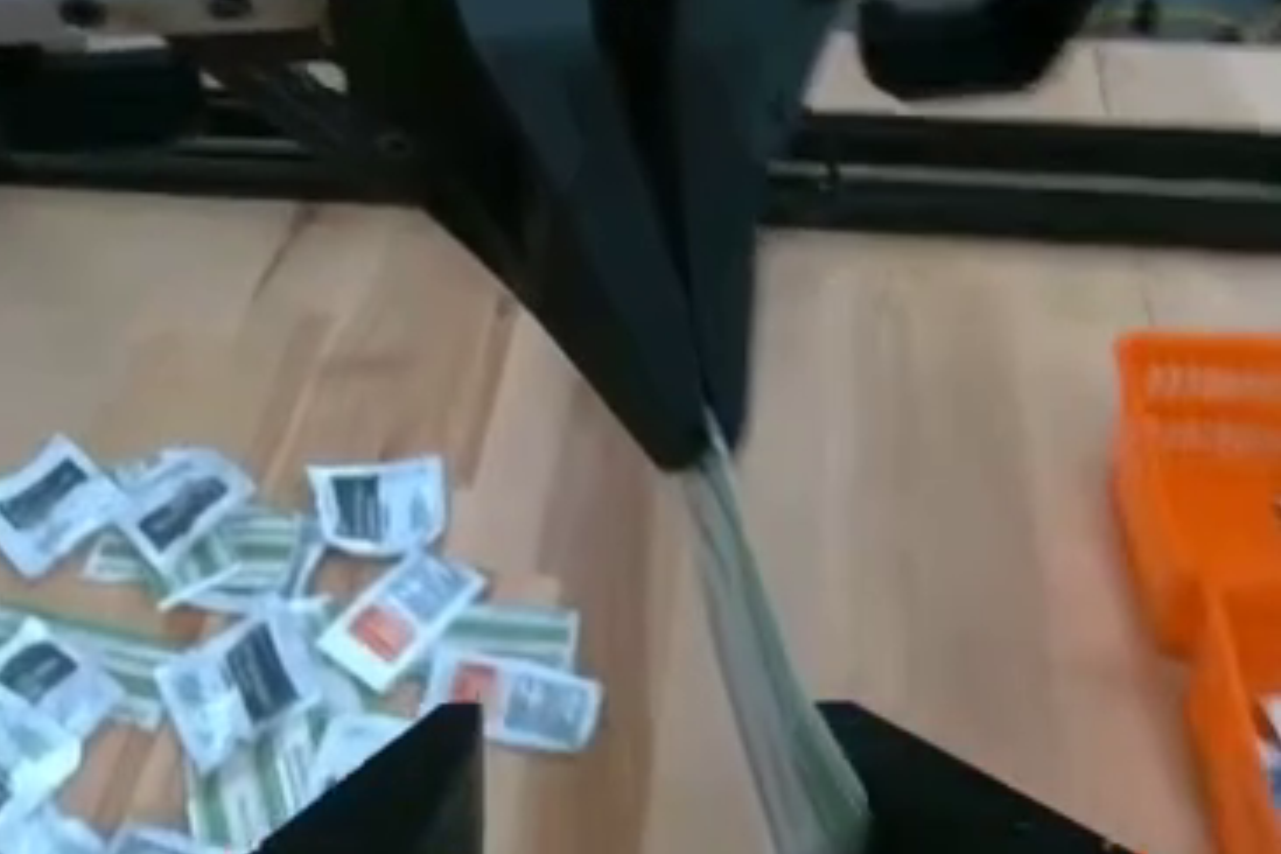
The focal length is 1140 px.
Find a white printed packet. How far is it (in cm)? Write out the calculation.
Position in the image: (379, 638)
Opposite edges: (348, 667), (452, 563)
Span in pixels = sqrt((452 - 348)^2 + (667 - 563)^2) = 147 px
Actual span ≈ 5.7 cm
Distance from the camera = focal length * actual span / span in pixels = 1140 * 5.7 / 147 = 44.2 cm
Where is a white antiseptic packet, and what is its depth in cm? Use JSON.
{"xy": [36, 509], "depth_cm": 46.5}
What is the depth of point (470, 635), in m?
0.419
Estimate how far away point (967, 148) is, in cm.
55.8
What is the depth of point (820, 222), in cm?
54.9
